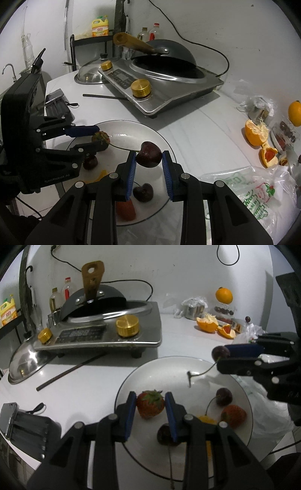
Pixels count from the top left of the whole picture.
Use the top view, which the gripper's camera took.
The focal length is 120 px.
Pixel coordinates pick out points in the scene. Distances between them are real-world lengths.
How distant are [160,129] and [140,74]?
0.158 m

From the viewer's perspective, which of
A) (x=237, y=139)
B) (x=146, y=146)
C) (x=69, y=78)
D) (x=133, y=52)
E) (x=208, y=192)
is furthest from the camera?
(x=69, y=78)

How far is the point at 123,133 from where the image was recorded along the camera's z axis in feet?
0.734

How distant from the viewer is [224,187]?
58 mm

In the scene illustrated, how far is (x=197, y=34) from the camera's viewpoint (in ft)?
1.420

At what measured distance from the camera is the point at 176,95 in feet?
0.751

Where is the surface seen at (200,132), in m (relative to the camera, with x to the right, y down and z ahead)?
(0.129, 0.025, 0.268)

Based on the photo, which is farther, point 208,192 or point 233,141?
point 233,141

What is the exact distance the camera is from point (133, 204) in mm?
132

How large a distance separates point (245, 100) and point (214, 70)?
0.217 meters

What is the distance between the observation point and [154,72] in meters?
0.289

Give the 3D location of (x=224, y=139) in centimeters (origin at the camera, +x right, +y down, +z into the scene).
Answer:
(19.9, 4.2, 25.8)

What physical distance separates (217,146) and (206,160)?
2.19 inches

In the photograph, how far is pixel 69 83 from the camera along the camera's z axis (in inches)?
16.89

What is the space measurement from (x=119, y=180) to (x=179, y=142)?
18.8 cm

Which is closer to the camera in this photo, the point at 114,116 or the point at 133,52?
the point at 114,116

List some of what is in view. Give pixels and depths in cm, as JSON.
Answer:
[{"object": "dark cherry", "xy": [149, 154], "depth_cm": 11.2}, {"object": "white desk", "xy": [197, 132], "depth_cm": 26.9}]

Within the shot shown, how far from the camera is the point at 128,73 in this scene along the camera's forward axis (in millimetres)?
307
